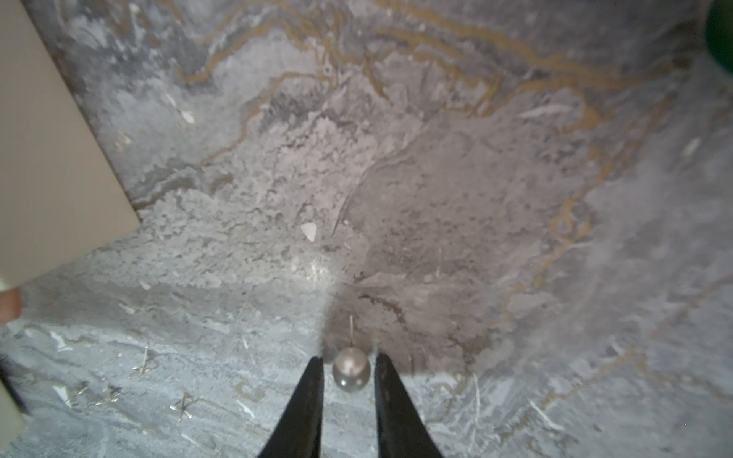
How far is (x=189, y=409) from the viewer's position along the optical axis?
0.14 m

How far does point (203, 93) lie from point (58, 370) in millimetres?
184

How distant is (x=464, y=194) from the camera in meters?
0.07

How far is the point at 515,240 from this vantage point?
0.07 m

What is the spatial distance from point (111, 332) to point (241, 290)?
8.1 centimetres

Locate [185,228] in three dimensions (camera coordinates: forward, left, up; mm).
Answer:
(92, 60, -1)

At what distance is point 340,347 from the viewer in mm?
100

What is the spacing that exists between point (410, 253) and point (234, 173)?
0.06 meters

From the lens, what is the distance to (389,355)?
97mm

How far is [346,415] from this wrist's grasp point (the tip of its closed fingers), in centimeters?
3.5

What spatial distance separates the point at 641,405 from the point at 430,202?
0.322 ft

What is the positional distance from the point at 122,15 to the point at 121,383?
163mm

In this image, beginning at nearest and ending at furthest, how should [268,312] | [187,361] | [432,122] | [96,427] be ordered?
[432,122] < [268,312] < [187,361] < [96,427]

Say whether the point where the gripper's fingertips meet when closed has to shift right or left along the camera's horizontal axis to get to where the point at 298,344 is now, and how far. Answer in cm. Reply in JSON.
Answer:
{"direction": "left", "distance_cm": 2.2}

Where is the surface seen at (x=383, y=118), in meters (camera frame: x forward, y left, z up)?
(0.067, -0.008, 0.026)

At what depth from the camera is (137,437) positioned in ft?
0.52

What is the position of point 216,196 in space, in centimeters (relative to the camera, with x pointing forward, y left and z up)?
(8.5, 4.5, 0.9)

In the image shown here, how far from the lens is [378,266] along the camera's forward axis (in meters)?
0.08

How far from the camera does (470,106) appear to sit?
0.206 ft

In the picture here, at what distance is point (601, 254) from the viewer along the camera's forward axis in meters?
0.07

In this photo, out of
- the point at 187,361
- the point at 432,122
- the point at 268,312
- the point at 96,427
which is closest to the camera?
the point at 432,122

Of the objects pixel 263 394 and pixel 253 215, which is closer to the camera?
pixel 253 215

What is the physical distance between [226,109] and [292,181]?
2.6 centimetres

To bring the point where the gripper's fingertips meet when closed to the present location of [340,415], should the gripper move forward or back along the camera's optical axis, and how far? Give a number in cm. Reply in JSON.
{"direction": "forward", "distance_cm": 2.0}

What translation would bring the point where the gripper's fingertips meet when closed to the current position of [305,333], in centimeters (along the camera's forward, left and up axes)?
(0.6, 1.9, 1.1)

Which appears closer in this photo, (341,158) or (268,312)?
(341,158)

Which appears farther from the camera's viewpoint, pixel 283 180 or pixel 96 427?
pixel 96 427
